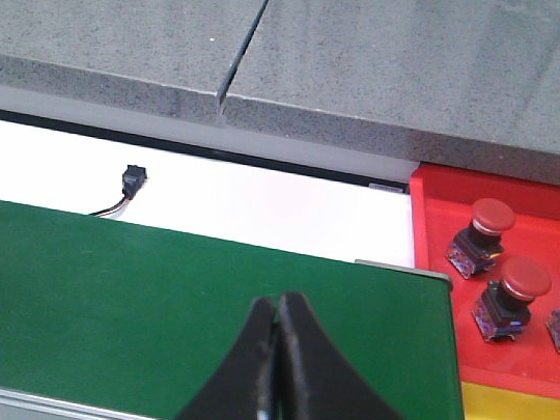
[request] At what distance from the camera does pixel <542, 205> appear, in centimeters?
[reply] 55.6cm
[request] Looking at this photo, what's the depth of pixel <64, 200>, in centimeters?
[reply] 52.4cm
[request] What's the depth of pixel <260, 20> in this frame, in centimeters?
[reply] 65.2cm
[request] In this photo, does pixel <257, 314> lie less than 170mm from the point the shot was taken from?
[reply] yes
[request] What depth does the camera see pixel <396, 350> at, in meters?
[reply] 0.363m
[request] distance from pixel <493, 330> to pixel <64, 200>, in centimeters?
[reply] 42.4cm
